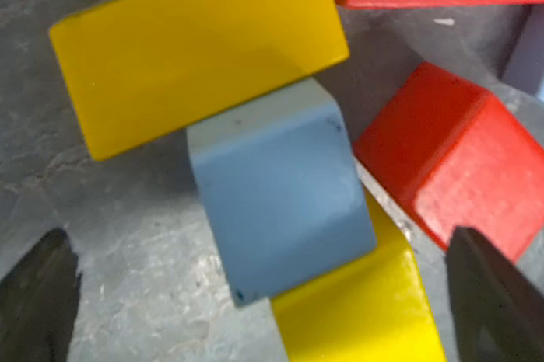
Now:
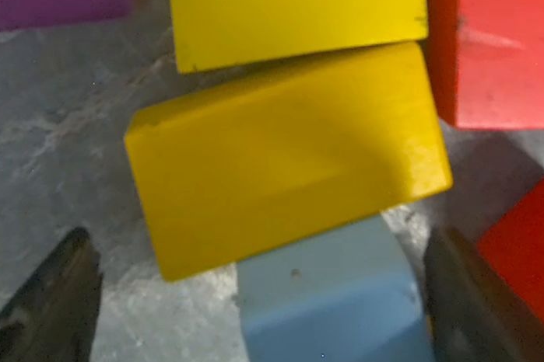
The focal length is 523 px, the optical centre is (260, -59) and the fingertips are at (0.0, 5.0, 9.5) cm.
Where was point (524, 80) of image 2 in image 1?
out of view
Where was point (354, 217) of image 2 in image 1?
[266, 90]
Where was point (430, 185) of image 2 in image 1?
[332, 57]
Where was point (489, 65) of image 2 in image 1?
out of view
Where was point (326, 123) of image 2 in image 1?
[236, 6]
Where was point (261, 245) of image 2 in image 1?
[182, 121]
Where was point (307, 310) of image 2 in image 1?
[247, 144]
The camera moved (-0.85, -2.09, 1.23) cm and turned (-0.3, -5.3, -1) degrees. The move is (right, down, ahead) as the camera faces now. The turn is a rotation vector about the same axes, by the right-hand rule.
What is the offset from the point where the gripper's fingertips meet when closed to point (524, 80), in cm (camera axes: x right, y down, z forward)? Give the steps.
Same point in image 1: out of view, so can't triangulate
Estimated depth: about 10.3 cm
Right of the camera = (x - centre x) * depth / focal length = (524 - 260) * 10.3 / 523 = 5.2 cm
Down from the camera = (y - centre y) * depth / focal length = (80 - (-59)) * 10.3 / 523 = 2.7 cm
Offset = (right, down, depth) - fingertips = (5.2, 2.7, 10.3) - (0.0, 5.0, 9.5) = (5.2, -2.3, 0.8) cm
Between the fingers? no
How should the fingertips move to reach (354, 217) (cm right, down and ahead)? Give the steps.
Same point in image 1: (266, 90)
Lens distortion: small
With the camera's turn undone = (266, 90) rotated by (0.3, 5.3, 1) degrees = (312, 88)
Disparity in y = 88 - 217 = -129 px
Pixels from centre = 88 - (-59) = 147 px
Depth = (focal length * move down - pixels from centre * move ahead) / disparity = (523 * (-2.09) - 147 * 1.23) / (-129) = (-1093.07 - 180.81) / (-129) = -1273.88 / (-129) = 9.9 cm
Right of the camera: about 1.8 cm
Down from the camera: about 4.9 cm
Offset = (right, down, depth) - fingertips = (1.8, 4.9, 9.9) - (0.0, 5.0, 9.5) = (1.8, -0.1, 0.4) cm
Between the fingers? yes
